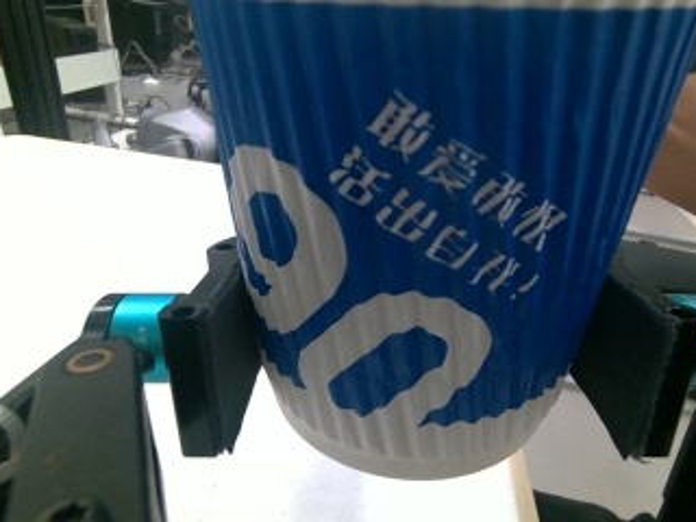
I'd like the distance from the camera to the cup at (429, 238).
Roughly 2.5 inches.
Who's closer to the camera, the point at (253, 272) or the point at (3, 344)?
The point at (253, 272), I think.
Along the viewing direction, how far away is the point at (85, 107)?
I'd estimate 102.5 inches.
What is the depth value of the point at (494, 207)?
Looks like 2.4 inches.
